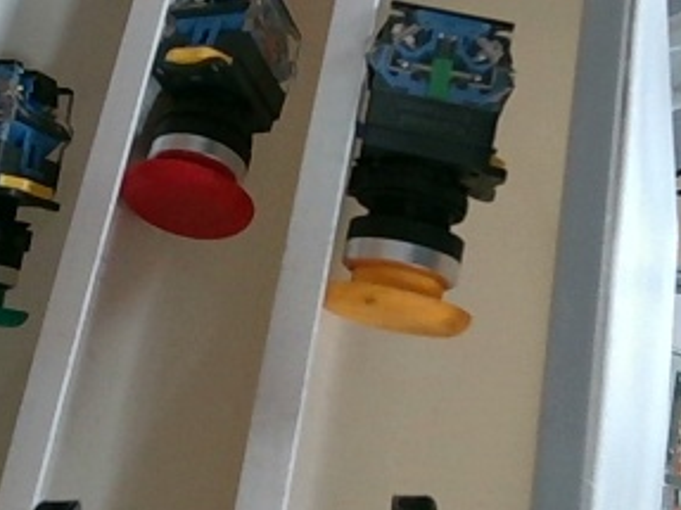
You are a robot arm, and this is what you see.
1. To bring the button over to the white drawer lip, does the robot need to move it down or up in the image?
Up
2. From the camera's view, to reach the white drawer lip, which way must the button travel horizontally?
Right
3. Is the button too wide for a 3 centimeters grip? (yes/no)
No
